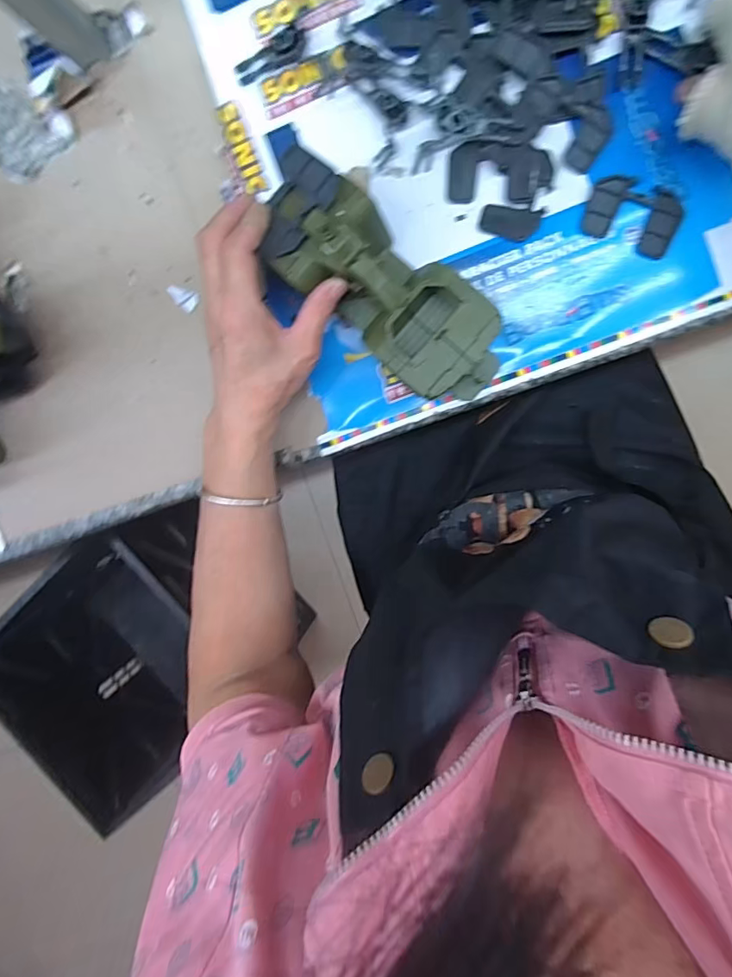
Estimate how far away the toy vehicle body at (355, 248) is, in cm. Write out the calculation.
Endpoints: (273, 194), (490, 381)
Physical size ≈ 19.9 cm
Size in pixels = sqrt((490 - 273)^2 + (381 - 194)^2) = 286 px
Focal length ≈ 480 px
Distance = focal length * physical size / size in pixels = 480 * 19.9 / 286 = 33.4 cm
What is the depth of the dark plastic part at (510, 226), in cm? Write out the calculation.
Endpoints: (479, 221), (539, 227)
Physical size ≈ 4.6 cm
Size in pixels = sqrt((539 - 479)^2 + (227 - 221)^2) = 60 px
Distance = focal length * physical size / size in pixels = 480 * 4.6 / 60 = 36.8 cm
